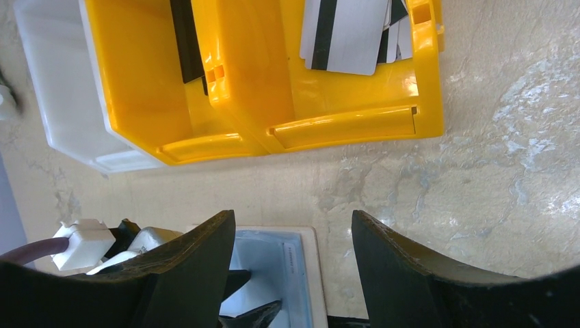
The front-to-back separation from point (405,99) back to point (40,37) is 93 millimetres.
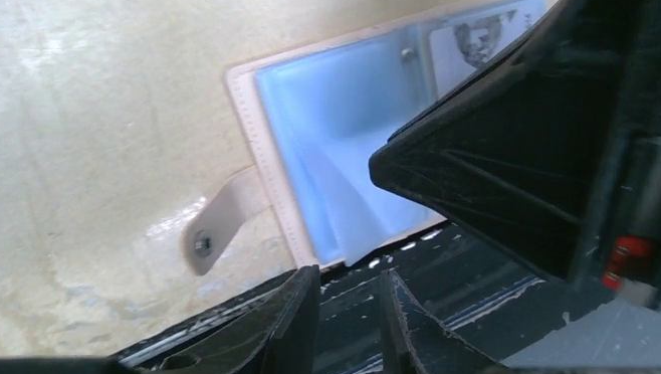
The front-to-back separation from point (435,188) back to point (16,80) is 28 millimetres.
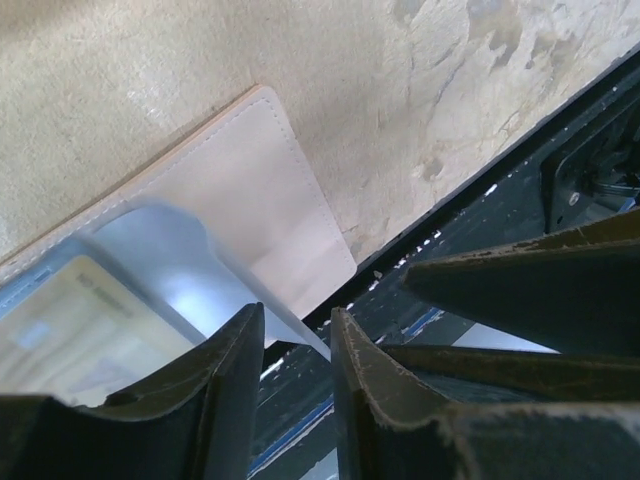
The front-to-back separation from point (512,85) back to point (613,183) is 87 millimetres.
